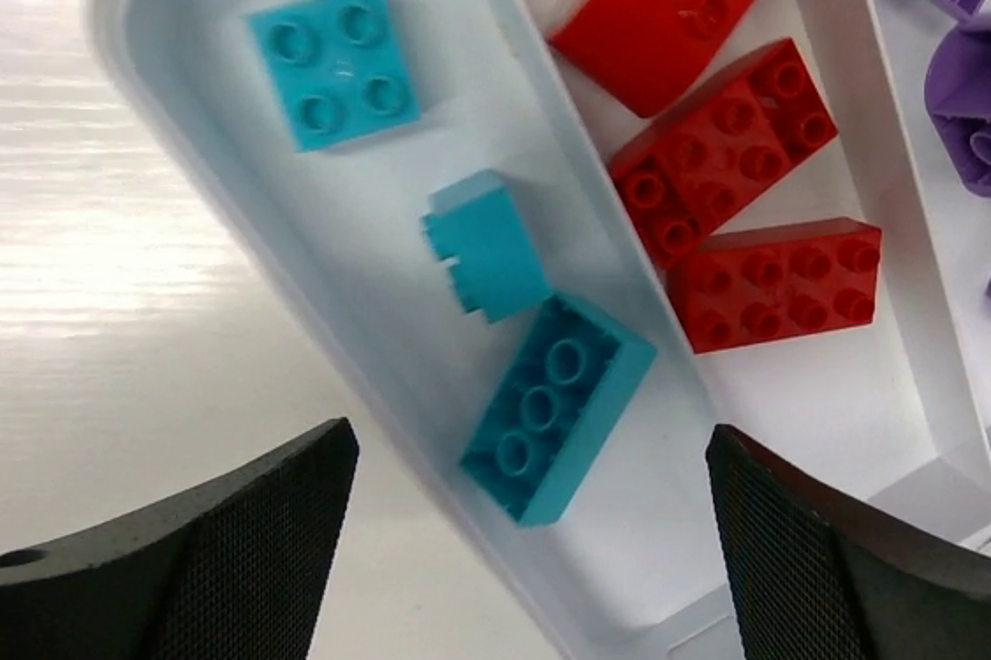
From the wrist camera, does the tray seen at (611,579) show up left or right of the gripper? Looks like right.
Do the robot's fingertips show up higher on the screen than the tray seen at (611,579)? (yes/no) Yes.
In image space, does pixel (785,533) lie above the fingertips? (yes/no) No.
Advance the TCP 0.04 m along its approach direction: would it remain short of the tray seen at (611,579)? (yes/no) No
